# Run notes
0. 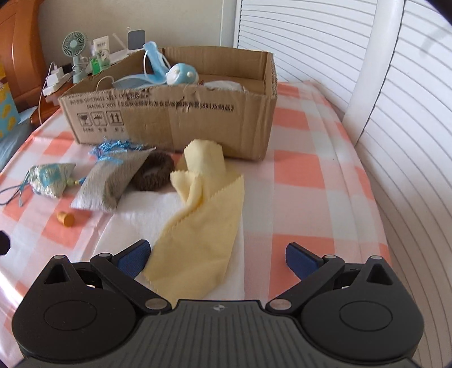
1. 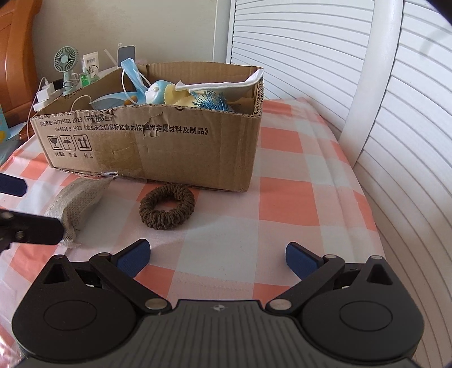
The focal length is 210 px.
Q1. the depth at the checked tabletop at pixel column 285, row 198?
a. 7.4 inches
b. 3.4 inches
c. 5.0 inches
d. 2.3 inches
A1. a

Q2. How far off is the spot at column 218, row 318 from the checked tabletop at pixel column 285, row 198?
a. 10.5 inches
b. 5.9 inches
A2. b

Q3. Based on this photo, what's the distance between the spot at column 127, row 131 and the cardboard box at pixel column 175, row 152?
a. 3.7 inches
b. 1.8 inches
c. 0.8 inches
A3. b

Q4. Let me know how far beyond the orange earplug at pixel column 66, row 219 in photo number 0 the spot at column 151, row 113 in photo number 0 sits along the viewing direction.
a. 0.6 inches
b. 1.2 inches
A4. b

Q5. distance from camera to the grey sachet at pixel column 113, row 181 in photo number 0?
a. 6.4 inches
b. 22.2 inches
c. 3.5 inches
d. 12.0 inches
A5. a

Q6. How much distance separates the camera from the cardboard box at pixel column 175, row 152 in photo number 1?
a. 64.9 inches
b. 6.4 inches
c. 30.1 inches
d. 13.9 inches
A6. b

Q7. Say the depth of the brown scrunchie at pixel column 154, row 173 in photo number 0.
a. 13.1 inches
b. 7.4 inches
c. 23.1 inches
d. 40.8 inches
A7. b

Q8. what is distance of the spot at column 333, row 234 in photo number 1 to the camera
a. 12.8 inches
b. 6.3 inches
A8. b

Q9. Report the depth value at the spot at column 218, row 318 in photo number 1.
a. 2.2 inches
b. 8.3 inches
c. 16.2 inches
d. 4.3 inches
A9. a

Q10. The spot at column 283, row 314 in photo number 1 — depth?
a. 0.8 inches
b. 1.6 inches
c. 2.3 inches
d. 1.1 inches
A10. c

